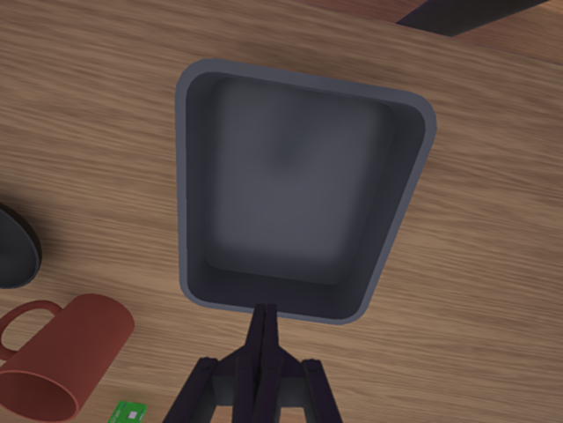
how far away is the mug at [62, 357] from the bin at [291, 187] roughly 29.6 cm
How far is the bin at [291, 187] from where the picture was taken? It's roughly 25.7 cm from the lens.
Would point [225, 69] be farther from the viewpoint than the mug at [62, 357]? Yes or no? No.
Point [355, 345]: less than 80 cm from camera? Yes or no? Yes.
